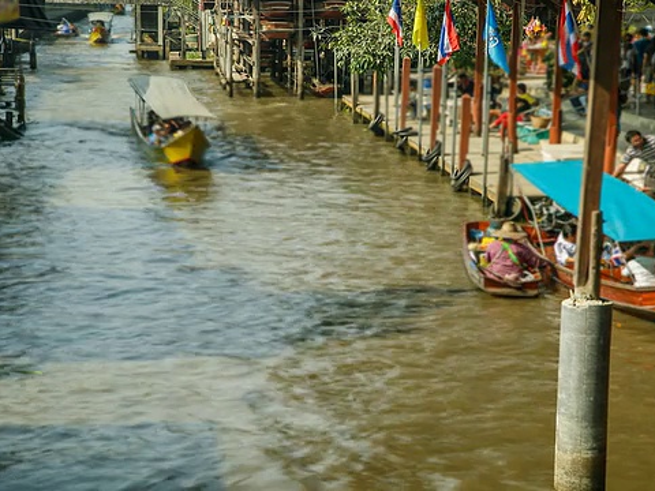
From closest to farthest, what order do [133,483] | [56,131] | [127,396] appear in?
[133,483], [127,396], [56,131]

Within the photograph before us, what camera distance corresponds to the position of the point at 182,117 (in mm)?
34786

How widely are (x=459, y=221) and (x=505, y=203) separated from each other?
126cm

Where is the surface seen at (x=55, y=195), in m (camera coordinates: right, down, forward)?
(-6.39, -1.17, 29.16)

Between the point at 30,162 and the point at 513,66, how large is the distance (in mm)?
13582

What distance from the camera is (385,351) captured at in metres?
17.9

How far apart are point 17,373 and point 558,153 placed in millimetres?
13208

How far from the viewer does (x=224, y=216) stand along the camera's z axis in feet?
89.1

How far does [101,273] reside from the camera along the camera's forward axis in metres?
22.3

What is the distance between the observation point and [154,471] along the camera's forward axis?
14.0 metres

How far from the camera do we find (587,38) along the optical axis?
137 feet

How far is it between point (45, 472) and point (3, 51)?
45470mm

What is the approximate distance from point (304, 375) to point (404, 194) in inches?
505

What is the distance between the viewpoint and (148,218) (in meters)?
26.8

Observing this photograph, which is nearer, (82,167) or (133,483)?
(133,483)

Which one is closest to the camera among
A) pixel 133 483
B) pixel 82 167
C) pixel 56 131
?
pixel 133 483

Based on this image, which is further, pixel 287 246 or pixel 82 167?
pixel 82 167

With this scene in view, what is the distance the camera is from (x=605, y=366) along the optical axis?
37.9 feet

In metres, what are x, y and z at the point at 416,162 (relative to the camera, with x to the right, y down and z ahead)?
(2.41, -2.23, 33.19)

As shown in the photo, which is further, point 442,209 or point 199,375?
point 442,209

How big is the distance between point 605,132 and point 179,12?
64309 mm

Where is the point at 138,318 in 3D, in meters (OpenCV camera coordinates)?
(-2.99, 1.16, 19.60)

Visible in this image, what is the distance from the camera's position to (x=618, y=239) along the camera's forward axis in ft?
58.7
